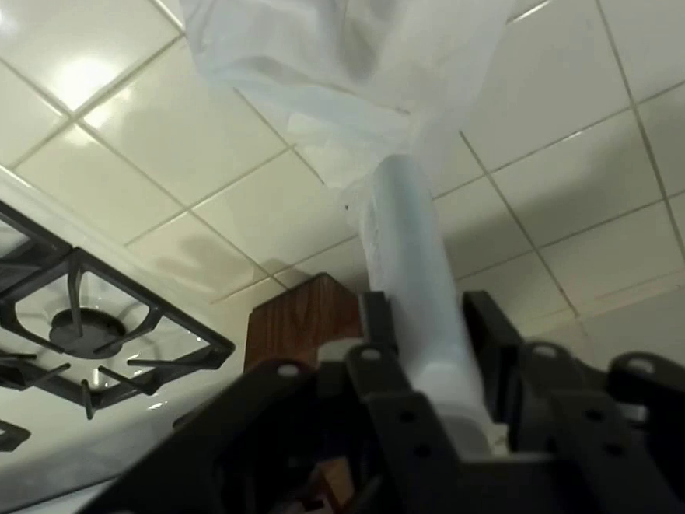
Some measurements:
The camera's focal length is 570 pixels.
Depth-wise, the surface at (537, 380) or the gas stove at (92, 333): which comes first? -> the surface at (537, 380)
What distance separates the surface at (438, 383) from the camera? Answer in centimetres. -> approximately 14.6 centimetres
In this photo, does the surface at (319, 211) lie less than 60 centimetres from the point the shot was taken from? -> yes
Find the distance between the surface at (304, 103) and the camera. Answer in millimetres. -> approximately 409 millimetres
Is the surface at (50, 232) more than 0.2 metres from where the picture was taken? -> yes
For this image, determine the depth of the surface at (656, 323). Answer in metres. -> approximately 0.581 metres
